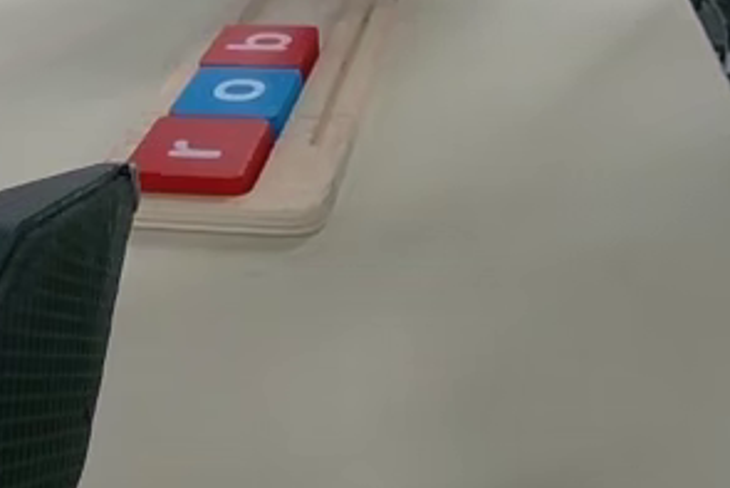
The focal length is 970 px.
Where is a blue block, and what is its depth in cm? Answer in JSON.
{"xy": [219, 90], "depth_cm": 25.4}
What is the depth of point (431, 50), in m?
0.296
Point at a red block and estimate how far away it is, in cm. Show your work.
Location: (186, 157)
Endpoints: (132, 156), (268, 156)
Apparent span = 268 - 132 = 136 px
Real span ≈ 3.2 cm
Depth = focal length * real span / apparent span = 970 * 3.2 / 136 = 22.8 cm
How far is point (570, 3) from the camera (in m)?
0.327
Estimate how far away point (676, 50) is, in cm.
29.2
